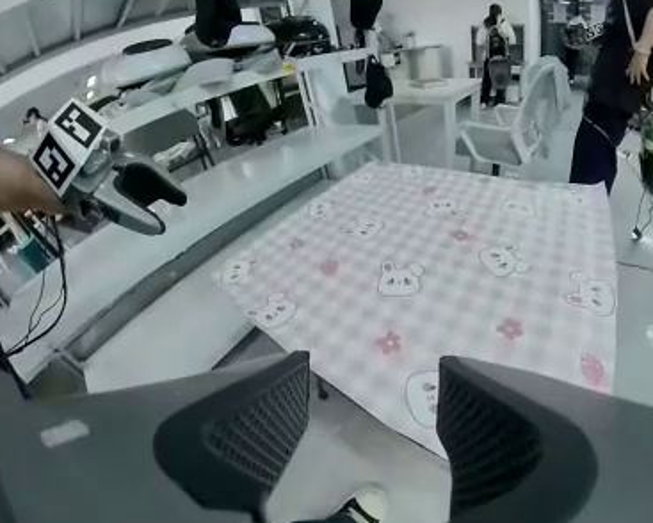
### What distance separates the tablecloth at (x=436, y=258) from the camera?
approximately 445 mm

### Determine whether the spot at pixel (x=189, y=329) is positioned at a distance of less than 710 mm from the camera. True or false?
false

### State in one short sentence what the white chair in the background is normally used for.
It is used for sitting on.

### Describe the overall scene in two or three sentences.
A table with a pink and white checked cover decorated with cartoon animal faces and flowers stands in a bright indoor workspace. Dark gripper jaws reach in from the bottom edge, and a hand at the left holds another device with black and white square markers on it. White shelves and desks, a chair and a few people are visible in the background.

### Give me the depth of the spot at pixel (x=305, y=130).
approximately 1545 mm

### I want to know how far the spot at pixel (x=579, y=353) is from the camera.
approximately 243 mm

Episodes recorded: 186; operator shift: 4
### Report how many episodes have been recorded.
186 episodes

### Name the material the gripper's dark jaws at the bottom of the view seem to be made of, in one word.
Plastic

